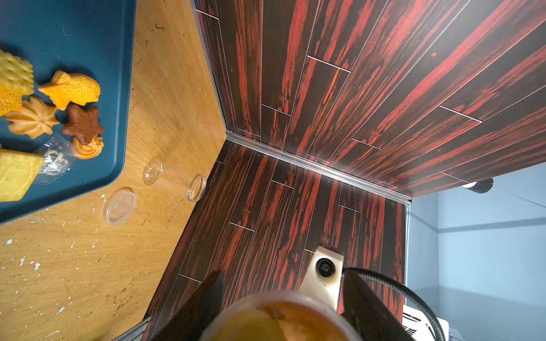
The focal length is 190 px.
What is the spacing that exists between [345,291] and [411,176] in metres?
0.822

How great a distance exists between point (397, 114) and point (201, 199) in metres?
0.768

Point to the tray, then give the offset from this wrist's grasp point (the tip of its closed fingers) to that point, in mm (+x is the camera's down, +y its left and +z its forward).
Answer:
(74,29), offset (-210, 244, 132)

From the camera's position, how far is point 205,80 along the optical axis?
0.548 m

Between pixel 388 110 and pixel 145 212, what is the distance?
67.3 cm

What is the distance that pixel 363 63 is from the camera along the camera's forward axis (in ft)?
1.396

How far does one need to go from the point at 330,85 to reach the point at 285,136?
32.5 cm

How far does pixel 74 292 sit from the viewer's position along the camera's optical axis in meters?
0.345

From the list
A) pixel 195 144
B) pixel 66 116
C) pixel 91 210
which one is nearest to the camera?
pixel 66 116

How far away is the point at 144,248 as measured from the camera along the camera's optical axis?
0.522m

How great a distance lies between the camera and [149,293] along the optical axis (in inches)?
24.86

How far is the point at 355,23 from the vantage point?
0.362 meters

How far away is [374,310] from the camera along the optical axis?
0.068 m

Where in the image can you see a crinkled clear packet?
(55,159)

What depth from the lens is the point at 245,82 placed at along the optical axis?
23.55 inches

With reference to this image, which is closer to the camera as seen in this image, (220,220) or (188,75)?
(188,75)

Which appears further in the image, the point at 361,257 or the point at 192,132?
the point at 361,257

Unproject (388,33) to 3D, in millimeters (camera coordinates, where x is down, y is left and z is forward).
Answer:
(-246, -204, 360)

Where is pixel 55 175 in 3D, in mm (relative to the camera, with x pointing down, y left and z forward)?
(3, 285, 243)
